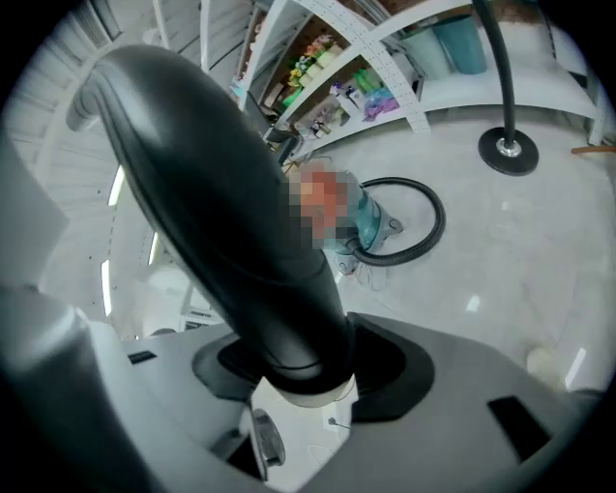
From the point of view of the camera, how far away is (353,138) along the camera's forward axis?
114.9 cm

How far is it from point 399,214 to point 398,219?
3.3 centimetres

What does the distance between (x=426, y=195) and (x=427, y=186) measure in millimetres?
58

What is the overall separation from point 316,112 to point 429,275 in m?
1.926

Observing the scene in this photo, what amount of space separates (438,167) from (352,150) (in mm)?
788

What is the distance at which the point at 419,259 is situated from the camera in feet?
1.660

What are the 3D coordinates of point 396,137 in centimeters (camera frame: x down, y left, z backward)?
(-73.7, -59.7, -76.5)

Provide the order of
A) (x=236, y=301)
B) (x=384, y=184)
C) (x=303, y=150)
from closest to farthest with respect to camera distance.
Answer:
(x=236, y=301)
(x=384, y=184)
(x=303, y=150)

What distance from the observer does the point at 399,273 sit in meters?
0.554

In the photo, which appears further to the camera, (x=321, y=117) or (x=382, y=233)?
(x=321, y=117)

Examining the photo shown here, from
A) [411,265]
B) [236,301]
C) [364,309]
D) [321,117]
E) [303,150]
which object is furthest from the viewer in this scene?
[303,150]

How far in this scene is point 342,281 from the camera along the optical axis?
0.766 metres

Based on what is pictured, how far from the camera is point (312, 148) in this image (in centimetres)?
142.0

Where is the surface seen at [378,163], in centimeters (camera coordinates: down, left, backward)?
(-54.7, -46.7, -83.8)

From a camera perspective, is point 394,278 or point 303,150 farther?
point 303,150

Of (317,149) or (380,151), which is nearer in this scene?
(380,151)

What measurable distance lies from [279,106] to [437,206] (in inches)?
57.37

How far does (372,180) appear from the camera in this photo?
0.782m

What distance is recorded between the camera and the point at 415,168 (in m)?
0.621

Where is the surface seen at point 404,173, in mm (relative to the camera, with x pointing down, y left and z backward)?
(-399, -531, -668)

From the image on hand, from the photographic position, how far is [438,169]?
514 mm

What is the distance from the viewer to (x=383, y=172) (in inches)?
31.02

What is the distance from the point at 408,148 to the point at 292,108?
0.938 m
